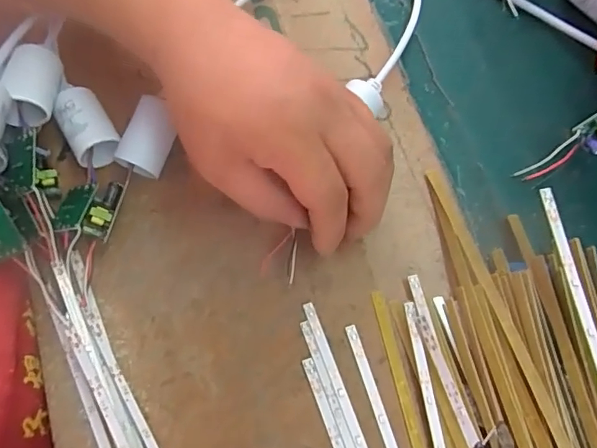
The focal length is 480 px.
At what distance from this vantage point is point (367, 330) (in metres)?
0.274

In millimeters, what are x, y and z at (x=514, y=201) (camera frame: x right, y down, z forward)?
(134, -14, 299)

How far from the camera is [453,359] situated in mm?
265

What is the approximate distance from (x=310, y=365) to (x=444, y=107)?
189mm

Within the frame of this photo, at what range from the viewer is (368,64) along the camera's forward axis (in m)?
0.327

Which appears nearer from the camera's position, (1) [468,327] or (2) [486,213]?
(1) [468,327]

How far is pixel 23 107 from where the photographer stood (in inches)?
10.61

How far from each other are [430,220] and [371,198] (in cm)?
6.4

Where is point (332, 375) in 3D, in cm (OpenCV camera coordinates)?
(1.9, 8.4, 26.7)

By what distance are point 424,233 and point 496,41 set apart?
152mm

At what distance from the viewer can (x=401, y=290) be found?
280 mm

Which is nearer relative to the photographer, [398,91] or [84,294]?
[84,294]

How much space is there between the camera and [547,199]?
0.856 feet

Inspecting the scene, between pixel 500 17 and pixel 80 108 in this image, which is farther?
pixel 500 17

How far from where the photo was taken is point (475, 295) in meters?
0.265

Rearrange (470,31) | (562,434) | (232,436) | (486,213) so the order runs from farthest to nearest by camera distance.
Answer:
(470,31)
(486,213)
(232,436)
(562,434)

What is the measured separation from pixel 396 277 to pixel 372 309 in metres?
0.024

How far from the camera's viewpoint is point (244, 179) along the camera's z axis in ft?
0.793

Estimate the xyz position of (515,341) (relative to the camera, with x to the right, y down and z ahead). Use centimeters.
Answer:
(11.3, 6.1, 25.0)

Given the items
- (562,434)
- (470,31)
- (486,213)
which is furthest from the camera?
(470,31)

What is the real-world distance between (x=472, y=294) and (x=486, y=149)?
0.335ft

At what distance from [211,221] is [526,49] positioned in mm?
246

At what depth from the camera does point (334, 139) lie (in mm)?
228
